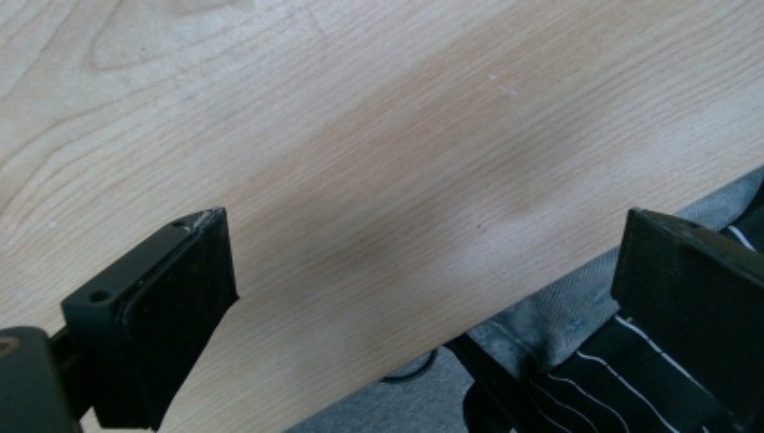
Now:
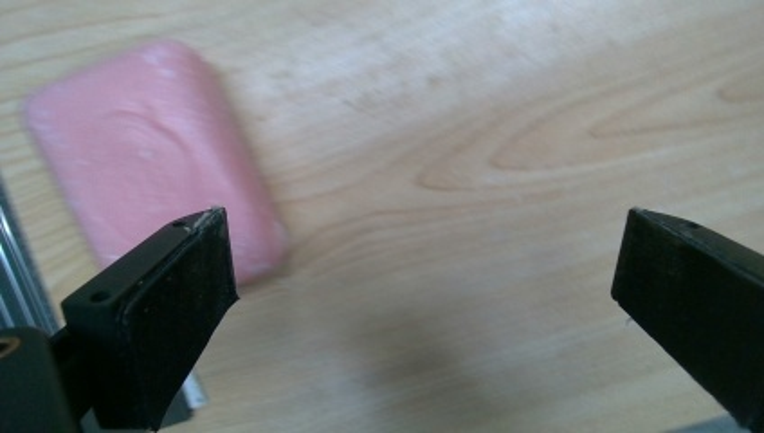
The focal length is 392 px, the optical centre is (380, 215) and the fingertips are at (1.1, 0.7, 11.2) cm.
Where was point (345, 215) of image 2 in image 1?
[21, 138]
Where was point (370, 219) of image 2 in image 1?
[52, 132]
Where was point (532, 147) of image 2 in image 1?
out of view
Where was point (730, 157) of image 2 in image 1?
out of view
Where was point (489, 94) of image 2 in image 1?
out of view
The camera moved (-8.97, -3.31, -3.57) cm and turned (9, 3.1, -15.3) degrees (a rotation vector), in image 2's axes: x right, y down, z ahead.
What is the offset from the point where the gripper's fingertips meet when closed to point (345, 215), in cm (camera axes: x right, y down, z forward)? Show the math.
In image 1: (21, 138)
Lens distortion: small
With the camera's turn undone = (21, 138) rotated by (-9, -3.1, 15.3) degrees = (21, 102)
Parallax in x = 21 - 345 = -324 px
Pixels from centre = 21 - 380 = -359 px
Depth = (focal length * move right - pixels from centre * move ahead) / parallax = (392 * (-8.97) - (-359) * (-3.57)) / (-324) = (-3516.24 - 1281.63) / (-324) = -4797.87 / (-324) = 14.8 cm
Right of the camera = (x - centre x) * depth / focal length = (345 - 380) * 14.8 / 392 = -1.3 cm
Down from the camera = (y - centre y) * depth / focal length = (215 - 215) * 14.8 / 392 = 0.0 cm
From the fingertips = (right, down, depth) - fingertips = (-1.3, 0.0, 14.8) - (1.1, 0.7, 11.2) = (-2.4, -0.7, 3.6) cm
Is that point where the fingertips would close? no
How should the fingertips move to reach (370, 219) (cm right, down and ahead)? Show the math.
In image 1: (52, 132)
Lens distortion: small
With the camera's turn undone = (52, 132) rotated by (-9, -3.1, 15.3) degrees = (54, 105)
Parallax in x = 54 - 370 = -316 px
Pixels from centre = 54 - 380 = -326 px
Depth = (focal length * move right - pixels from centre * move ahead) / parallax = (392 * (-8.97) - (-326) * (-3.57)) / (-316) = (-3516.24 - 1163.82) / (-316) = -4680.06 / (-316) = 14.8 cm
Right of the camera = (x - centre x) * depth / focal length = (370 - 380) * 14.8 / 392 = -0.4 cm
Down from the camera = (y - centre y) * depth / focal length = (219 - 215) * 14.8 / 392 = 0.2 cm
From the fingertips = (right, down, depth) - fingertips = (-0.4, 0.2, 14.8) - (1.1, 0.7, 11.2) = (-1.5, -0.5, 3.6) cm
Is that point where the fingertips would close? no
